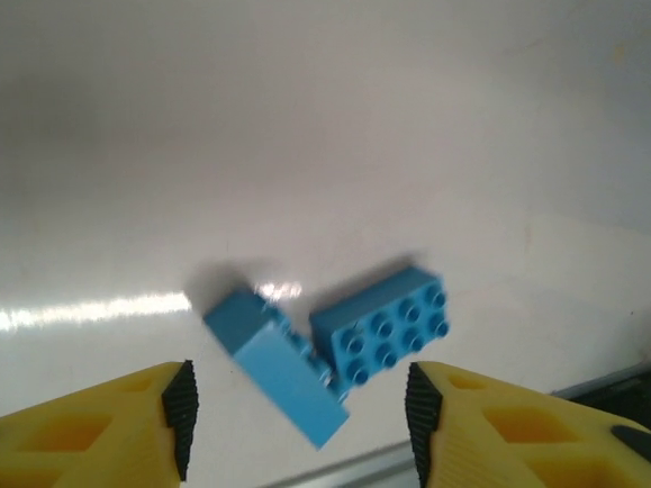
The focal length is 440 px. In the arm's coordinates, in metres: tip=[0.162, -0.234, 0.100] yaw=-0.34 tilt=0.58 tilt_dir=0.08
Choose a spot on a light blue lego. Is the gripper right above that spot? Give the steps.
Light blue lego: pixel (280, 359)
Spot straight below the gripper: (182, 269)
Error right in the image ≈ 0.024 m
Error up in the image ≈ -0.029 m
Image right, in the arm's axes = (cos(yaw), sin(yaw)) = (cos(-0.34), sin(-0.34)) = (0.943, -0.333)
Image up, in the arm's axes = (-sin(yaw), cos(yaw)) = (0.333, 0.943)
Move = error right × image right + error up × image up = 0.024 × (0.943, -0.333) + (-0.029) × (0.333, 0.943) = (0.013, -0.035) m
Target = tip + move = (0.162, -0.234) + (0.013, -0.035) = (0.175, -0.269) m
Distance to move = √(0.013² + (-0.035)²) = 0.037 m
Lined up (within 0.02 m)? 0.037 ≥ 0.02, so no
